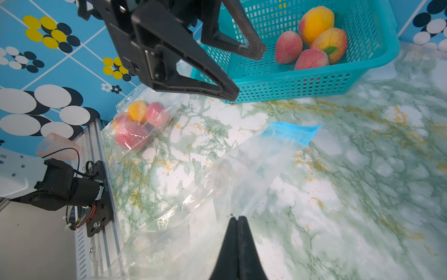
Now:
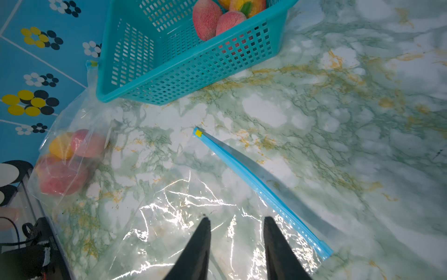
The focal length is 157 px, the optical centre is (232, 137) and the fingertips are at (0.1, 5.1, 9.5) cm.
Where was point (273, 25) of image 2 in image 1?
[355, 73]
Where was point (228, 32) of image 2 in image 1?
[315, 70]
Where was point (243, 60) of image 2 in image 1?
[314, 90]
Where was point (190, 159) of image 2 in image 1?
[243, 156]
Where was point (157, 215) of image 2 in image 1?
[204, 193]
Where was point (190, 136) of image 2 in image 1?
[246, 137]
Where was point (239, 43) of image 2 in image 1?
[319, 78]
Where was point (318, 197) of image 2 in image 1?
[359, 228]
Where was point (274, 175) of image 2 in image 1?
[319, 195]
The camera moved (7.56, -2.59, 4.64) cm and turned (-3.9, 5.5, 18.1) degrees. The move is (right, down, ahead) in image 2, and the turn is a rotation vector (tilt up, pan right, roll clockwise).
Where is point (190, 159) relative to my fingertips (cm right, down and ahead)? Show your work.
Same point in image 1: (243, 156)
Lens distortion: small
Corrected for the turn = (243, 156) rotated by (3.9, -5.5, -18.1) degrees = (232, 143)
Parallax in x = 232 - 190 = 42 px
Pixels from centre = 232 - 232 = 0 px
Depth = (focal length * move right - pixels from centre * move ahead) / parallax = (157 * 7.56 - 0 * 4.64) / 42 = (1186.92 - 0) / 42 = 1186.92 / 42 = 28.3 cm
Right of the camera ~ -7.5 cm
Down from the camera ~ 3.8 cm
From the fingertips = (right, down, depth) - fingertips = (-7.5, 3.8, 28.3) - (0.1, 5.1, 9.5) = (-7.6, -1.3, 18.8) cm
Between the fingers? no
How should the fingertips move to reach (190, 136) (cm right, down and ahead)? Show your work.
Same point in image 1: (246, 137)
Lens distortion: small
Corrected for the turn = (246, 137) rotated by (3.9, -5.5, -18.1) degrees = (229, 124)
Parallax in x = 229 - 190 = 39 px
Pixels from centre = 229 - 232 = -3 px
Depth = (focal length * move right - pixels from centre * move ahead) / parallax = (157 * 7.56 - (-3) * 4.64) / 39 = (1186.92 - (-13.92)) / 39 = 1200.84 / 39 = 30.8 cm
Right of the camera = (x - centre x) * depth / focal length = (190 - 232) * 30.8 / 157 = -8.2 cm
Down from the camera = (y - centre y) * depth / focal length = (136 - 137) * 30.8 / 157 = -0.2 cm
From the fingertips = (right, down, depth) - fingertips = (-8.2, -0.2, 30.8) - (0.1, 5.1, 9.5) = (-8.3, -5.3, 21.3) cm
Between the fingers? no
